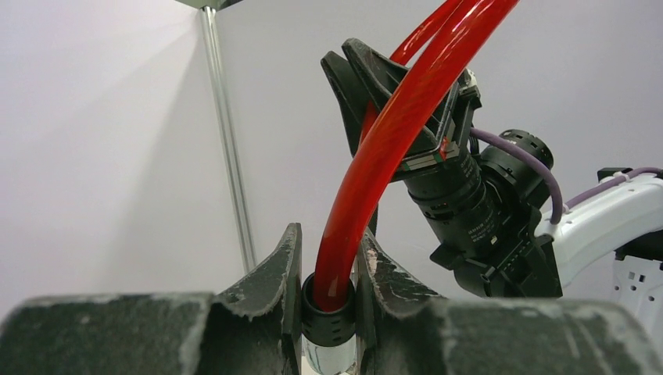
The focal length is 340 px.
Range to the spot at pixel column 288, row 63? Use cm. Around 83.8 cm
Range to the spot at pixel column 372, row 291? Use cm. Around 8.3 cm
Range to the spot at pixel column 557, row 161? Use cm. Around 63.0 cm
Range to the spot at pixel column 535, row 177? Use cm. Around 29.0 cm
Range to the spot at pixel column 331, row 251? Use cm. Around 10.6 cm
Range to the spot at pixel column 434, row 60? Use cm. Around 8.6 cm
How far away from the viewer does the spot at pixel column 55, row 243 sit? Use cm. Around 57.7 cm
